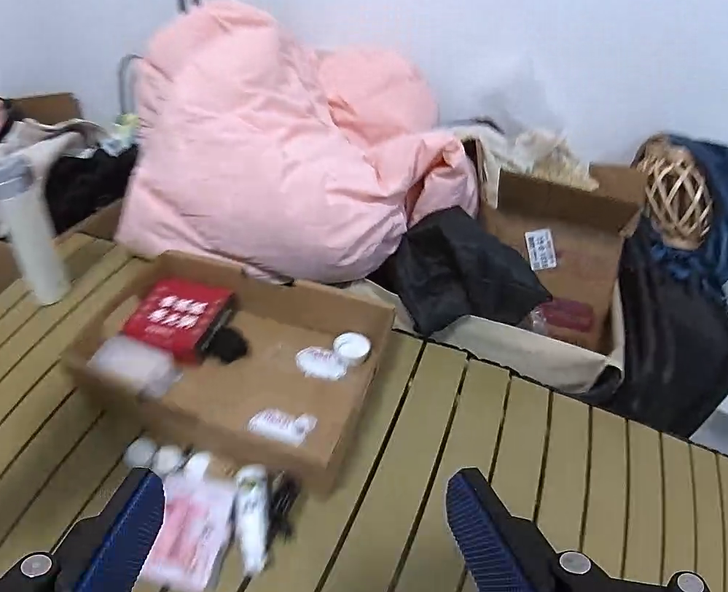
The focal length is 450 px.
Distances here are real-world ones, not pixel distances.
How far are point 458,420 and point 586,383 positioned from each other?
223 mm

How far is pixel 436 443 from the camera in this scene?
44.5 cm

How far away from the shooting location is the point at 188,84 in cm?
53.4

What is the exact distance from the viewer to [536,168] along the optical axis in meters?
0.761

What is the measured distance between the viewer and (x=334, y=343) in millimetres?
533

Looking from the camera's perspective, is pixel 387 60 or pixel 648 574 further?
pixel 387 60

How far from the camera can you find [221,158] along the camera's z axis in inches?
20.42

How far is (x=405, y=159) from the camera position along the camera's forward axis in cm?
56.2

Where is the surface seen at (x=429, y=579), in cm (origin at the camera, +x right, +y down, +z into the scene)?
(6.5, 24.2, 33.1)

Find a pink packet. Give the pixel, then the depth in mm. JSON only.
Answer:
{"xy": [190, 534], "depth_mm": 322}

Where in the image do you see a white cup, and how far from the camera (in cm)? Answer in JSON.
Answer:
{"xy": [352, 348], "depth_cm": 51.0}

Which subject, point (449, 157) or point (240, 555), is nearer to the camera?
point (240, 555)

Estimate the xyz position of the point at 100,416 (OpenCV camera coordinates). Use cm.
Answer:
(-28.8, 12.7, 41.7)

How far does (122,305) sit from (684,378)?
2.714 feet

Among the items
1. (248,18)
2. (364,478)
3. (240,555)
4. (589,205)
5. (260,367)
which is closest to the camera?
(240,555)

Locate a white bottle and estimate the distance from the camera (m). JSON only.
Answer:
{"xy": [30, 231], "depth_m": 0.476}

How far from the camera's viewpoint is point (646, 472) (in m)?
0.434

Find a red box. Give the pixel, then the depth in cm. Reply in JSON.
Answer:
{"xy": [179, 311], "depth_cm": 50.8}

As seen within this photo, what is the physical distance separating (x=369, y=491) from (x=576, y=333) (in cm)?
42.0

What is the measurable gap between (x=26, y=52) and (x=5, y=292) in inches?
43.11

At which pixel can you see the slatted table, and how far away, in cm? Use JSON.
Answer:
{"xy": [423, 491], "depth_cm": 40.1}

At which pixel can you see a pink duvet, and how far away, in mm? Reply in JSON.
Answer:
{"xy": [285, 151], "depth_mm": 536}

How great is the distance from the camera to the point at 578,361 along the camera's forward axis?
550 millimetres
